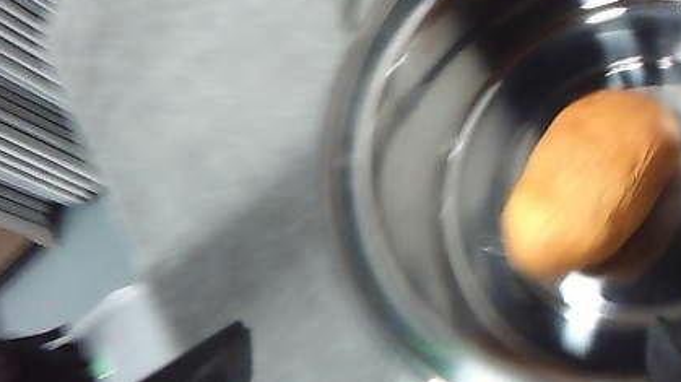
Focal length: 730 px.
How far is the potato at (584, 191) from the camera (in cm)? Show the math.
Actual span ~ 9.0 cm
Edge pixels: (532, 275), (645, 94)
Span in the image = sqrt((645 - 532)**2 + (275 - 94)**2) = 213 px
Distance from the camera = focal length * actual span / span in the image = 730 * 9.0 / 213 = 30.8 cm
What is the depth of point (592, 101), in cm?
31.3
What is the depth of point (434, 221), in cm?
36.9
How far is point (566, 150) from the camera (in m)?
0.305
